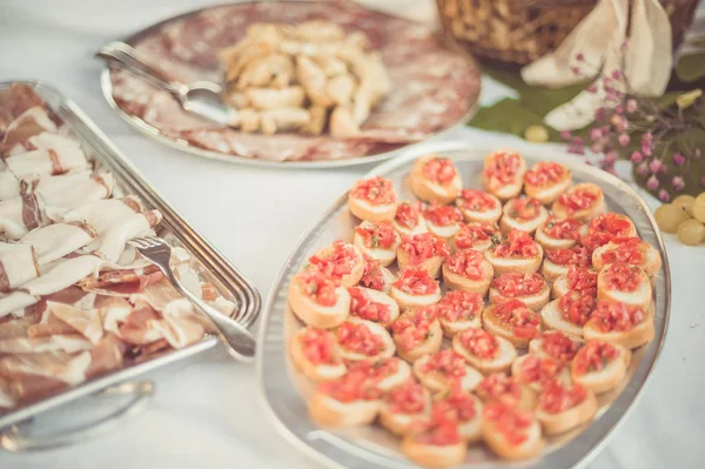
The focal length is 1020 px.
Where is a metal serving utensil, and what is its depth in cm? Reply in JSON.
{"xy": [183, 93], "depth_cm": 120.8}
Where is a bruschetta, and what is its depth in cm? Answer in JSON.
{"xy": [620, 325], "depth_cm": 83.8}
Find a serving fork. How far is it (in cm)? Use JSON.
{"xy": [217, 319], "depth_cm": 85.0}
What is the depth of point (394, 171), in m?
1.07
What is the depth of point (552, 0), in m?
1.21
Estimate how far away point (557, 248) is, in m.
0.97
